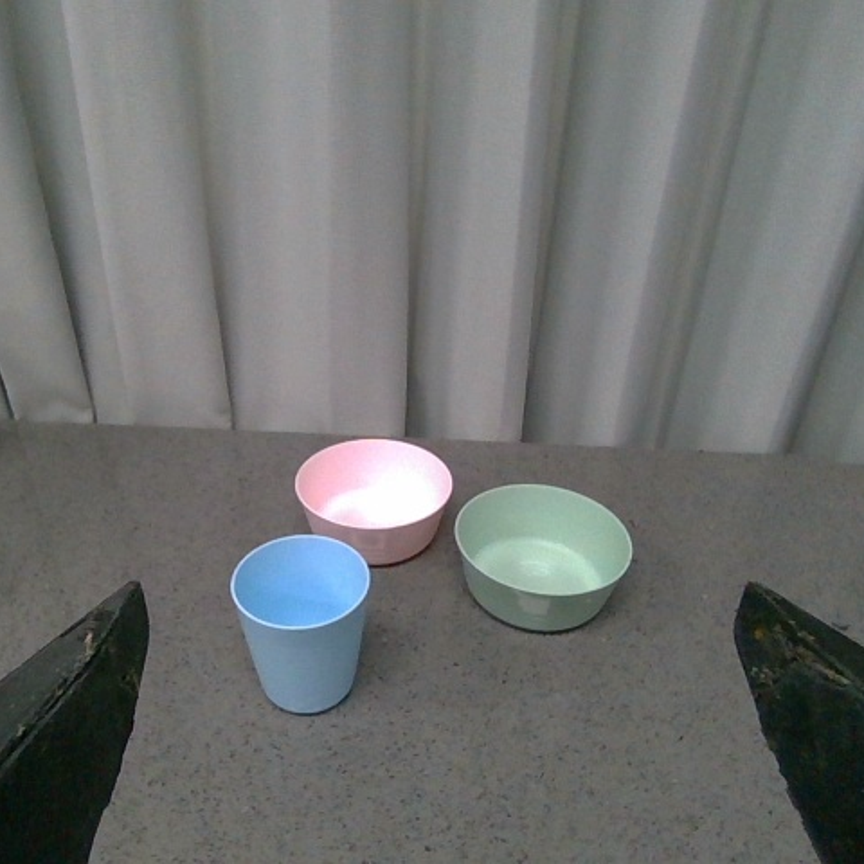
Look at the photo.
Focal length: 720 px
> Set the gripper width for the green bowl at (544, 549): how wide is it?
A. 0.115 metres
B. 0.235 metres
A
